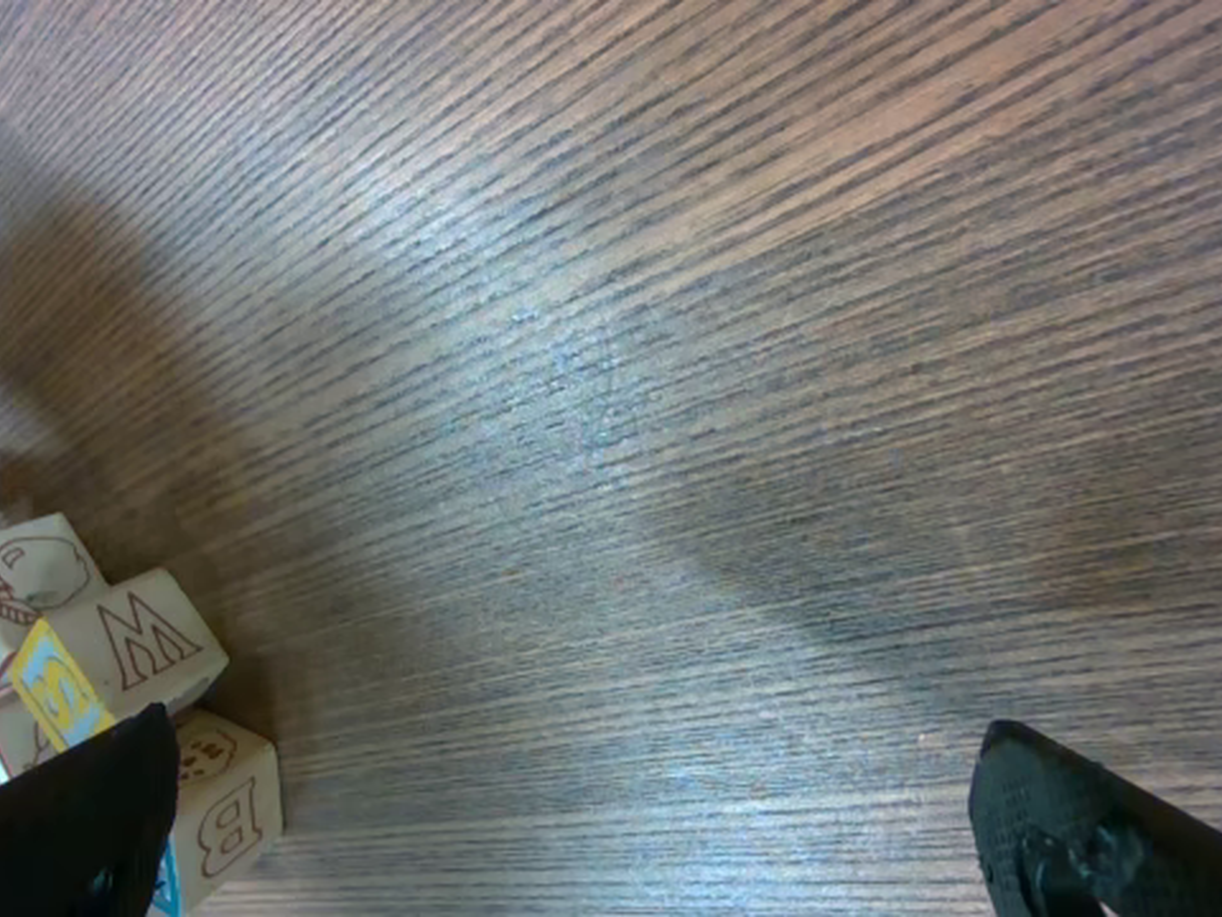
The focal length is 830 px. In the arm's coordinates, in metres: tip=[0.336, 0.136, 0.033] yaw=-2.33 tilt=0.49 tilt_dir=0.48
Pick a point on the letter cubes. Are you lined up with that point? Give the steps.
Letter cubes: at (87, 658)
Spot straight below the gripper: (702, 605)
Gap right in the picture: about -0.125 m
Gap up in the picture: about -0.029 m
Picture right, in the arm's axes = (cos(yaw), sin(yaw)) = (cos(-2.33), sin(-2.33)) = (-0.688, -0.725)
Picture up, in the arm's axes = (-sin(yaw), cos(yaw)) = (0.725, -0.688)
Move = gap right * picture right + gap up * picture up = -0.125 * (-0.688, -0.725) + (-0.029) * (0.725, -0.688) = (0.065, 0.111) m
New position = tip + move = (0.336, 0.136) + (0.065, 0.111) = (0.401, 0.247) m
Length of the move = sqrt(0.065^2 + 0.111^2) = 0.129 m
Lined up (within 0.02 m)? 0.129 >= 0.02, so no
